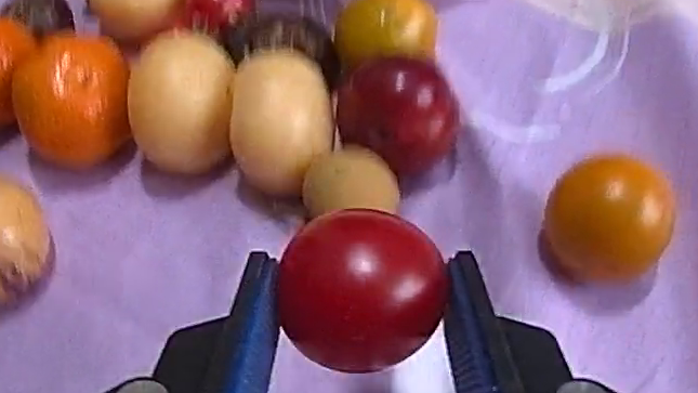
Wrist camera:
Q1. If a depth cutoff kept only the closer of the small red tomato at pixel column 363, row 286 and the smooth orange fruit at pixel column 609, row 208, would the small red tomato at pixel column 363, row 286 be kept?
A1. yes

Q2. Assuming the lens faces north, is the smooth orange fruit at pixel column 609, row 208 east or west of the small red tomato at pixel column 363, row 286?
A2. east

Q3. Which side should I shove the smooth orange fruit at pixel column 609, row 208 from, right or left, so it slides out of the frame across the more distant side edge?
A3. right

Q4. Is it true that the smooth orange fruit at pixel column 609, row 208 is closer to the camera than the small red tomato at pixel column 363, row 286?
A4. no

